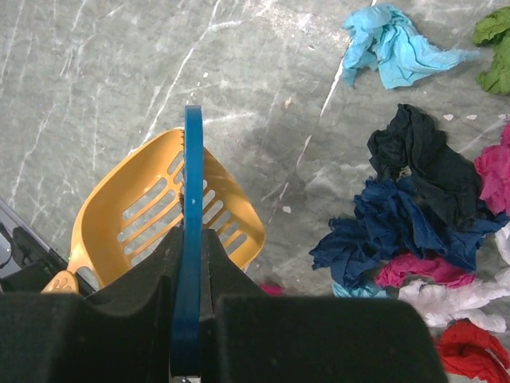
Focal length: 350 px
> How far is the fingertip position from the thin blue blade in metres?
about 0.066 m
